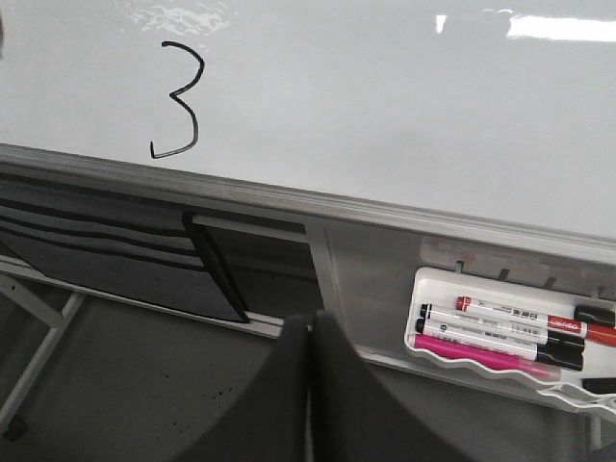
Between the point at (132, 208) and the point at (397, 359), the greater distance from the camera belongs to the point at (397, 359).
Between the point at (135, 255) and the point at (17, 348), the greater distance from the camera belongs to the point at (17, 348).
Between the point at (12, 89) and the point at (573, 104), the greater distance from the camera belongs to the point at (12, 89).
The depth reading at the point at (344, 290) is 0.551 m.
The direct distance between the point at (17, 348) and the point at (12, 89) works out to 1.078 m.
